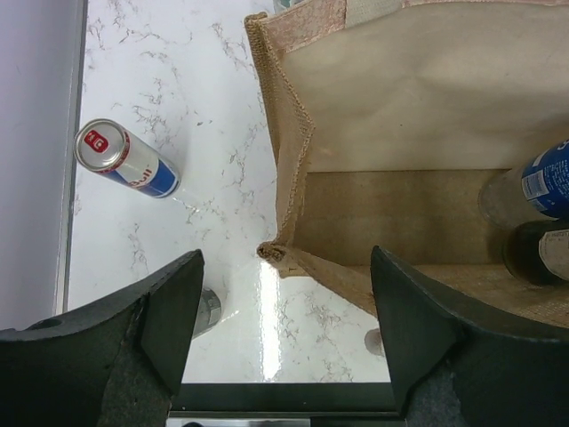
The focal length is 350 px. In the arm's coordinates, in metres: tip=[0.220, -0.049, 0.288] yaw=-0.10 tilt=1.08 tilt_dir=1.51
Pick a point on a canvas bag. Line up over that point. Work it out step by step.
Canvas bag: pixel (400, 102)
Going straight down, the gripper lands at: (289, 260)
Gap right in the image ≈ 0.096 m
Gap up in the image ≈ 0.158 m
Image right, in the arm's axes = (cos(yaw), sin(yaw)) = (cos(-0.10), sin(-0.10)) = (0.995, -0.100)
Image up, in the arm's axes = (-sin(yaw), cos(yaw)) = (0.100, 0.995)
Move = gap right × image right + gap up × image up = 0.096 × (0.995, -0.100) + 0.158 × (0.100, 0.995) = (0.111, 0.148) m
New position = tip + move = (0.220, -0.049) + (0.111, 0.148) = (0.331, 0.099) m
Length of the move = √(0.111² + 0.148²) = 0.185 m
Lined up to begin with (within 0.02 m)? 0.185 ≥ 0.02, so no
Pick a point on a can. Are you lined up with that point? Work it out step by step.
Can: pixel (109, 150)
Going straight down, the gripper lands at: (289, 260)
Gap right in the image ≈ -0.178 m
Gap up in the image ≈ 0.112 m
Image right, in the arm's axes = (cos(yaw), sin(yaw)) = (cos(-0.10), sin(-0.10)) = (0.995, -0.100)
Image up, in the arm's axes = (-sin(yaw), cos(yaw)) = (0.100, 0.995)
Move = gap right × image right + gap up × image up = -0.178 × (0.995, -0.100) + 0.112 × (0.100, 0.995) = (-0.166, 0.129) m
New position = tip + move = (0.220, -0.049) + (-0.166, 0.129) = (0.054, 0.080) m
Length of the move = √((-0.166)² + 0.129²) = 0.210 m
Lined up (within 0.02 m)? 0.210 ≥ 0.02, so no
